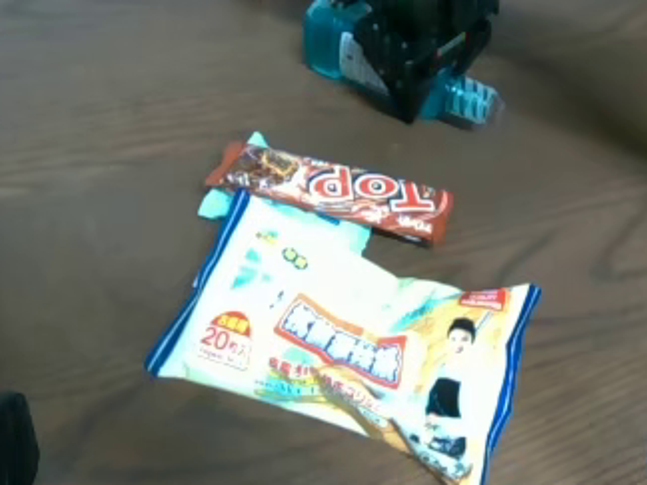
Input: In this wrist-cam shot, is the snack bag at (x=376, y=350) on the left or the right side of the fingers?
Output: right
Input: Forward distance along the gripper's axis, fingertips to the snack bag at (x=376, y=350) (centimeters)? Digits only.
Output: 24.8
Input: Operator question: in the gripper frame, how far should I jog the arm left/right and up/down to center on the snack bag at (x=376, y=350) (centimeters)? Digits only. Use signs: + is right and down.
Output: [2.3, 18.7]
